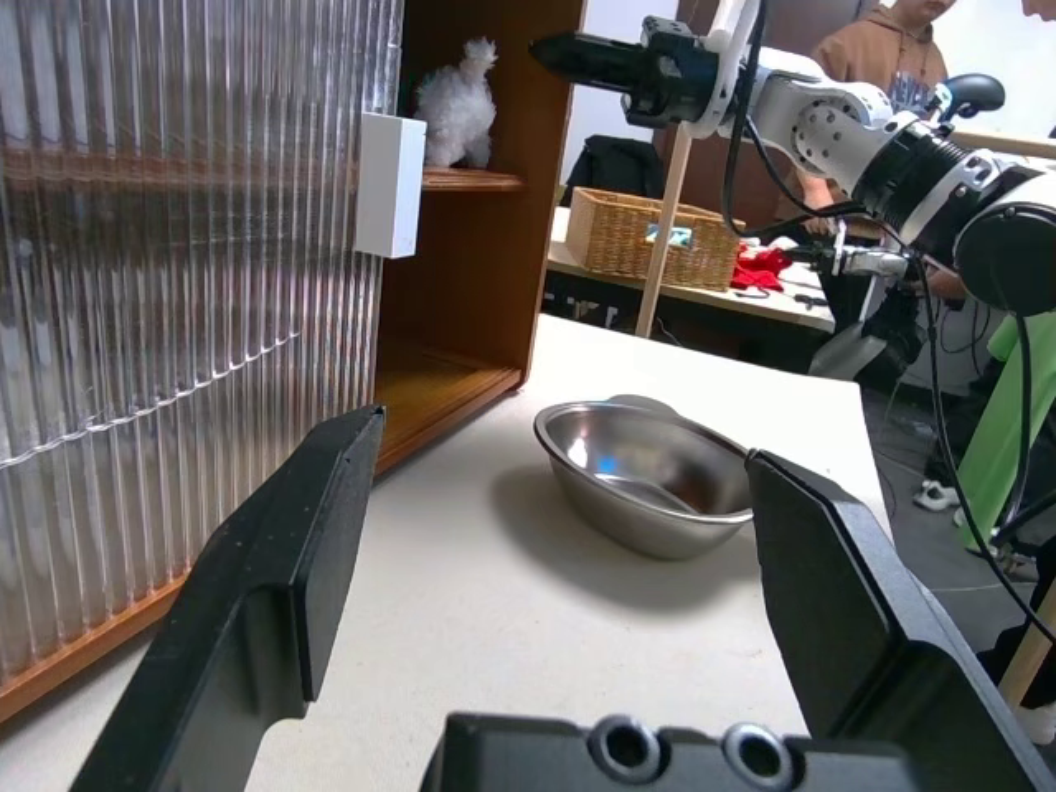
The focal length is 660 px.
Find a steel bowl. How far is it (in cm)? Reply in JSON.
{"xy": [647, 474], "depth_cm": 40.4}
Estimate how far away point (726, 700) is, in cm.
24.9
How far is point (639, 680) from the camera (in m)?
0.254
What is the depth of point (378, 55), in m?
0.257
